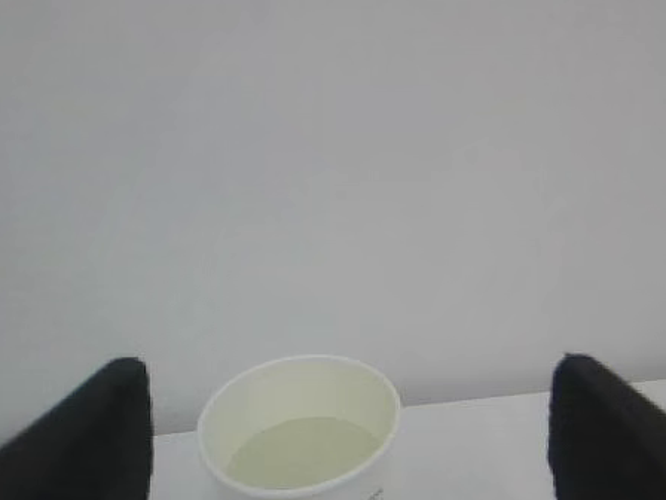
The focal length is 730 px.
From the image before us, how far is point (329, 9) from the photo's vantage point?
0.38 m

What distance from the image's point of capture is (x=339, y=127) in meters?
0.41

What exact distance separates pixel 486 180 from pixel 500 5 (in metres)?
0.10

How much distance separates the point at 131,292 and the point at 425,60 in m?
0.23

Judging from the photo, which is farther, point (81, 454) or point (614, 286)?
point (614, 286)

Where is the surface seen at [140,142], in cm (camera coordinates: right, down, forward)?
(-10.8, -6.1, 40.9)

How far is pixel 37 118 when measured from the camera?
397mm

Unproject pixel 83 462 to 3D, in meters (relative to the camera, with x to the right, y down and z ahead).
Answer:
(-0.029, 0.025, 0.088)

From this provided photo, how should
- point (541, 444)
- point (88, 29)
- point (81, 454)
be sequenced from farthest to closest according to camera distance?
point (541, 444) → point (88, 29) → point (81, 454)

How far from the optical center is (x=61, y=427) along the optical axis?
0.09m

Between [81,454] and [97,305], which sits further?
[97,305]

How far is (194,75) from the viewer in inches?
15.42

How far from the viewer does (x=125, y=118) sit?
1.316 feet

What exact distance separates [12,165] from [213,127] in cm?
11.4

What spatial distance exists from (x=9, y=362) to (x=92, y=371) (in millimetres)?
51

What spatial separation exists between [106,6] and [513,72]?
8.71 inches

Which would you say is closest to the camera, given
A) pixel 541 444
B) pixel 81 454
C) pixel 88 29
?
pixel 81 454

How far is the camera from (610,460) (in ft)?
0.31

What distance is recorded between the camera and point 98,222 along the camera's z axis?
0.43m

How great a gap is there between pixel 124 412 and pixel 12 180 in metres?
0.35

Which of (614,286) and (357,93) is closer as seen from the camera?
(357,93)

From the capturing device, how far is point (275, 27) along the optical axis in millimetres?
383

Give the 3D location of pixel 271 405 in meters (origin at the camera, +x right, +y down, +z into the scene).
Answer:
(-0.029, 0.073, 0.346)
